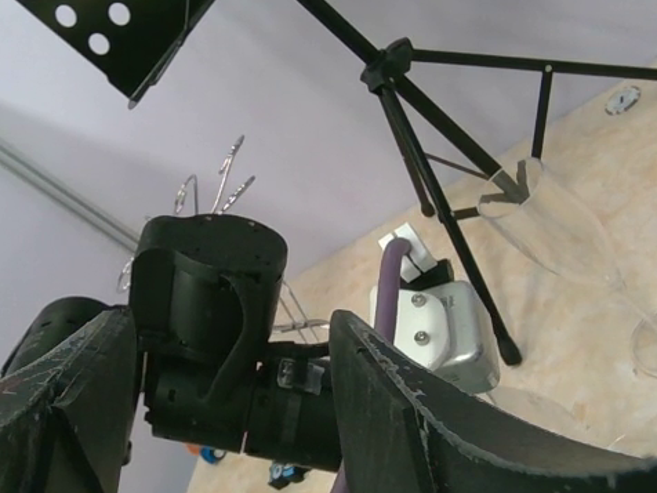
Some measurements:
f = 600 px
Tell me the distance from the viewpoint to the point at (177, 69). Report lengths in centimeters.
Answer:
87.9 centimeters
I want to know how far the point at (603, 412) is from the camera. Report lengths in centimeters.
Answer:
52.9 centimeters
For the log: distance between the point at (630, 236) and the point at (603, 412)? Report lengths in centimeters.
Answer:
18.4 centimeters
